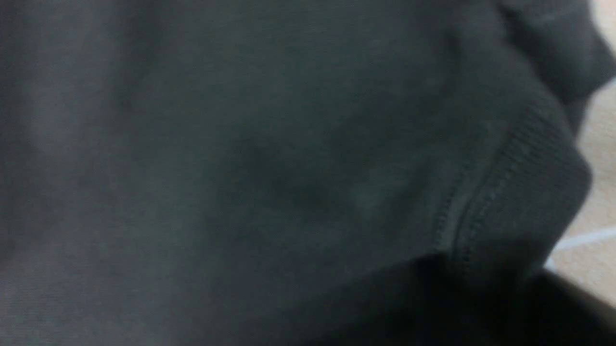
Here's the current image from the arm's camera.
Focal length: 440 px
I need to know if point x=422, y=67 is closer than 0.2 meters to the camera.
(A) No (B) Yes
(B)
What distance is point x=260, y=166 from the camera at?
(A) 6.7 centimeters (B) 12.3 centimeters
(B)
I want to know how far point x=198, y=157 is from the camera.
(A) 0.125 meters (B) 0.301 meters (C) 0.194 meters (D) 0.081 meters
(A)
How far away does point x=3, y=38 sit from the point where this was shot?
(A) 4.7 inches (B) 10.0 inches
(A)
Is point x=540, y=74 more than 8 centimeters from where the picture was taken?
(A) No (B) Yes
(B)
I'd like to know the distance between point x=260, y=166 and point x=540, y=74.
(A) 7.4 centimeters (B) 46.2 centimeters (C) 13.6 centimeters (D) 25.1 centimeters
(A)
